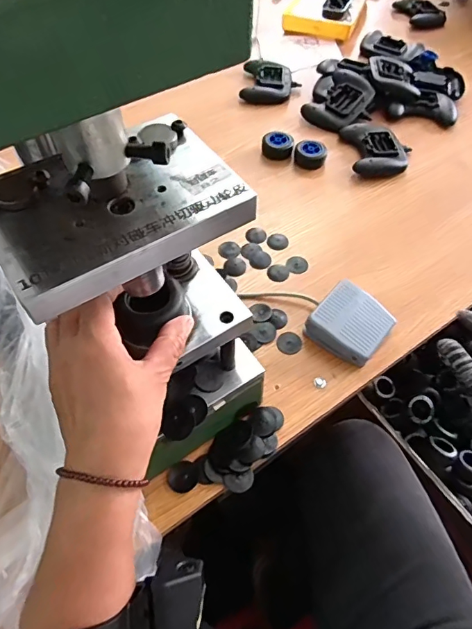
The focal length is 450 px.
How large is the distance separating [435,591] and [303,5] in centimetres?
117.1

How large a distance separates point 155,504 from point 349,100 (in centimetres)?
75.6

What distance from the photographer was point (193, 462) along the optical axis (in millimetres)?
451

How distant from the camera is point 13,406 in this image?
0.41m

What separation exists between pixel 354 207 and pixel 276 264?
18.4 cm

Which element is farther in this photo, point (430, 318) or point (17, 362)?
point (430, 318)

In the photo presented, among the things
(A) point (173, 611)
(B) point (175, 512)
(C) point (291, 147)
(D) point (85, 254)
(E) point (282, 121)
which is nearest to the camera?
(D) point (85, 254)

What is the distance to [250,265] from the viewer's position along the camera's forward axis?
62.0 cm

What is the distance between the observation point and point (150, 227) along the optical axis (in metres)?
0.25

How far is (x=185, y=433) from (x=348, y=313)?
24.3 cm

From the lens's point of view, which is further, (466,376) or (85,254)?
(466,376)

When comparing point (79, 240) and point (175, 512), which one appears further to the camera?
point (175, 512)

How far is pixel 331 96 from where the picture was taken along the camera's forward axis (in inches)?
32.77

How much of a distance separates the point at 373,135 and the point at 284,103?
7.98 inches

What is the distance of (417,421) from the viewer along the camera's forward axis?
0.78 meters

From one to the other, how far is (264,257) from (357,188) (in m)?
0.23

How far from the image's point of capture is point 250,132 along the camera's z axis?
2.690 ft

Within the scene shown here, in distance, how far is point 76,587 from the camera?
0.24 metres

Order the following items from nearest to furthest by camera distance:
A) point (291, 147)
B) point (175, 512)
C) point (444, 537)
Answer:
1. point (175, 512)
2. point (444, 537)
3. point (291, 147)

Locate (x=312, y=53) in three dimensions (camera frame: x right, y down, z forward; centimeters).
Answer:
(17.2, -58.4, 99.8)

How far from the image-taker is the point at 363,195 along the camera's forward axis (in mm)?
719

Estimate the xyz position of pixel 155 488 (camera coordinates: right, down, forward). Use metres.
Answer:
(-0.078, 0.170, 0.442)

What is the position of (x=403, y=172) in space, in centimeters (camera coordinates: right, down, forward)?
(28.5, -24.1, 75.2)
